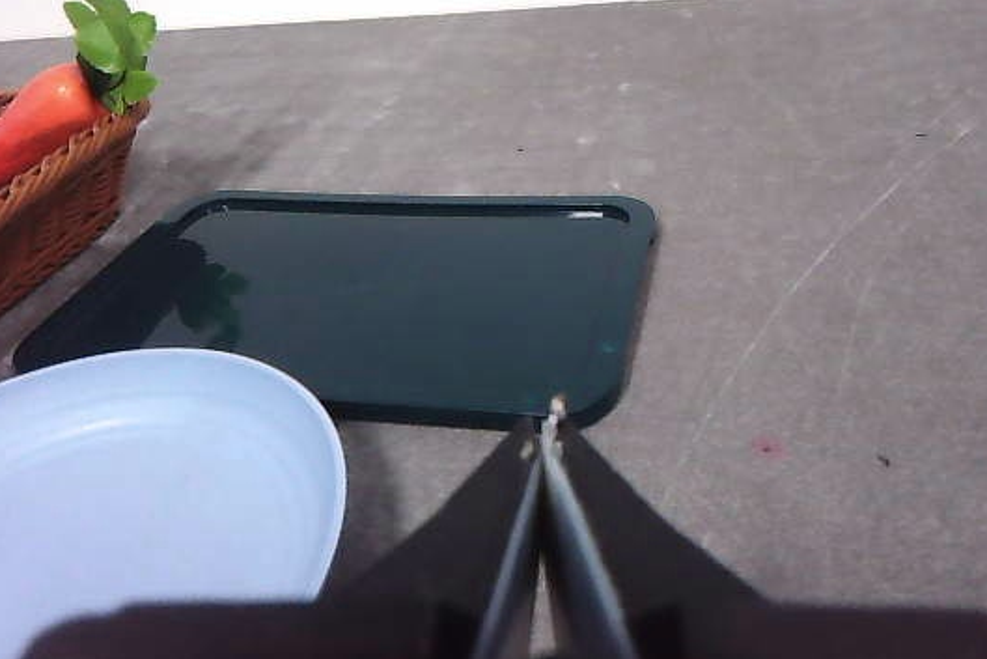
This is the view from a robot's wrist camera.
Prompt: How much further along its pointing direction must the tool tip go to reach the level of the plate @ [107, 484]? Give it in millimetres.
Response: ~155 millimetres

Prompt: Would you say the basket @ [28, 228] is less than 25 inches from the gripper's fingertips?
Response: yes

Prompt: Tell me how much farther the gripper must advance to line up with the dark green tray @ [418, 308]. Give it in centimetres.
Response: ~23.7 centimetres

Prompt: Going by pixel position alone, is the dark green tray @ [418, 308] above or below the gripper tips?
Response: above

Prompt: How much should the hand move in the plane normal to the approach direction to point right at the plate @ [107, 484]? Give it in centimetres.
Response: left by 15.9 centimetres, down by 10.9 centimetres

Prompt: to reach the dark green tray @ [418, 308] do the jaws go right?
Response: no

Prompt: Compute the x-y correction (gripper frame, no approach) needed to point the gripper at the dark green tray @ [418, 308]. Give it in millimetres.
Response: left by 55 millimetres, down by 75 millimetres

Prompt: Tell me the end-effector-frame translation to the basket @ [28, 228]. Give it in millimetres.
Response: left by 242 millimetres, down by 51 millimetres, forward by 276 millimetres

